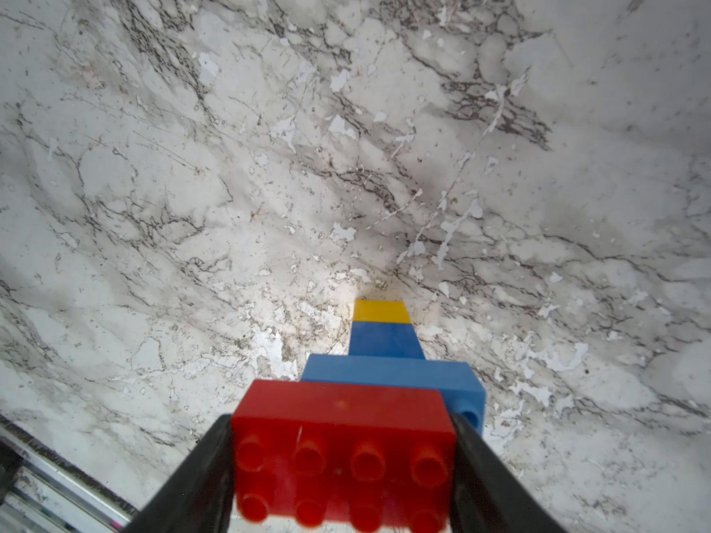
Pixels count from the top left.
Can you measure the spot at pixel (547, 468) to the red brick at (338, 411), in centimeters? Approx. 20.0 centimeters.
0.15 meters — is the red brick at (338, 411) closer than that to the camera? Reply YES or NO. YES.
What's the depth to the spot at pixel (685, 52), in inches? Approx. 6.7 inches.
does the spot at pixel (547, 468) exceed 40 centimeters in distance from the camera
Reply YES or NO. NO.
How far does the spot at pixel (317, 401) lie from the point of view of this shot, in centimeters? Approx. 9.5 centimeters.
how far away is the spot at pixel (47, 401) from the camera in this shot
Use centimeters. Approx. 21.9 centimeters.
